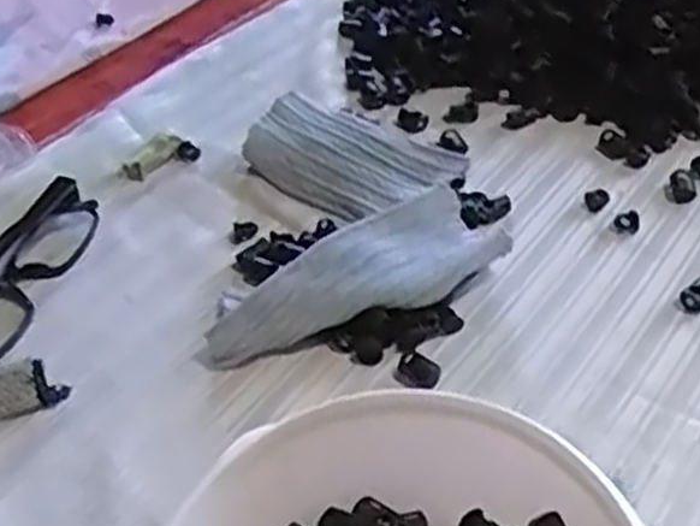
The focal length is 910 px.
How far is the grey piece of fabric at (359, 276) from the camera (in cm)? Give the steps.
Opposite edges: (206, 355), (502, 226)
Real span: about 16.8 cm
Span in the image = sqrt((502 - 206)^2 + (355 - 226)^2) = 323 px
Distance = focal length * real span / span in the image = 910 * 16.8 / 323 = 47.3 cm
